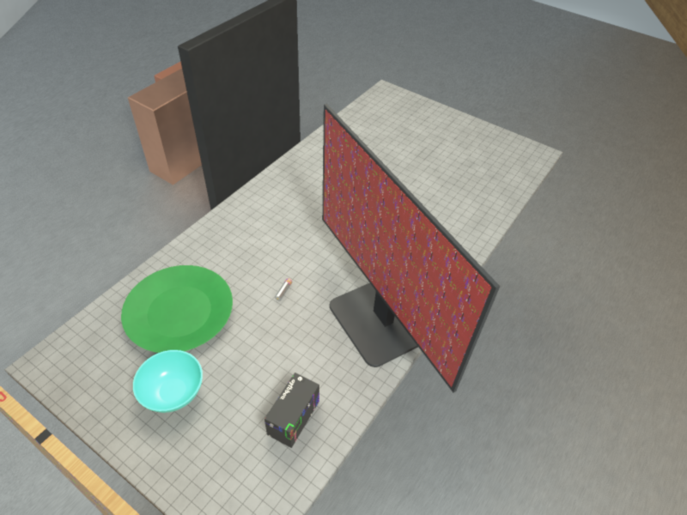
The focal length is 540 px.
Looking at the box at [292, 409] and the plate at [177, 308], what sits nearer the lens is the box.
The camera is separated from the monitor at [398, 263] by 110 cm.
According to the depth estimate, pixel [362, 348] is 127 cm from the camera.
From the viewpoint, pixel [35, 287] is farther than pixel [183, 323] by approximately 119 cm.
